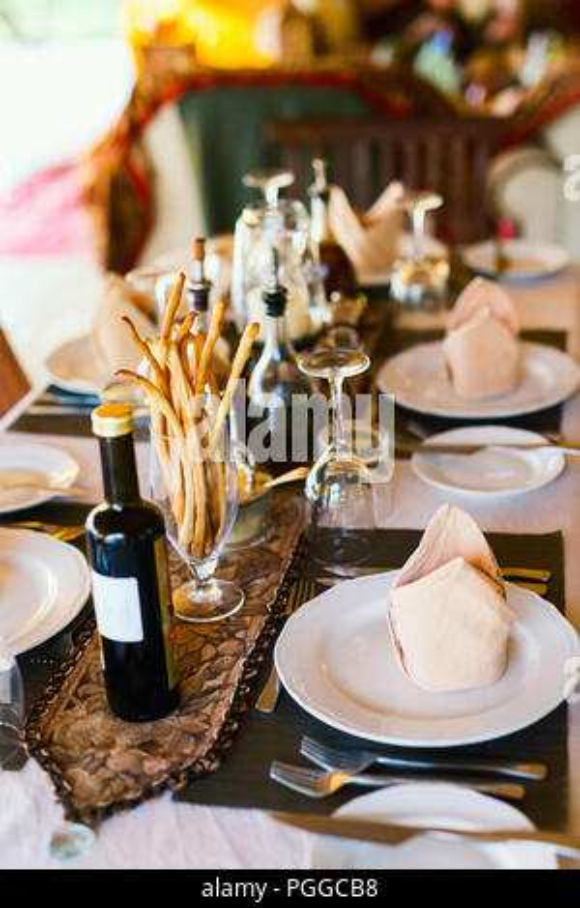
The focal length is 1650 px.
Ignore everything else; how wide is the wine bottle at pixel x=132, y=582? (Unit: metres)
0.06
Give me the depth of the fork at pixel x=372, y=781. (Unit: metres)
1.26
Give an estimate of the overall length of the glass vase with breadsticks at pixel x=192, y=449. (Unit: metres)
0.30
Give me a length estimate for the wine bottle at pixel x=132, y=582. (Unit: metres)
0.25
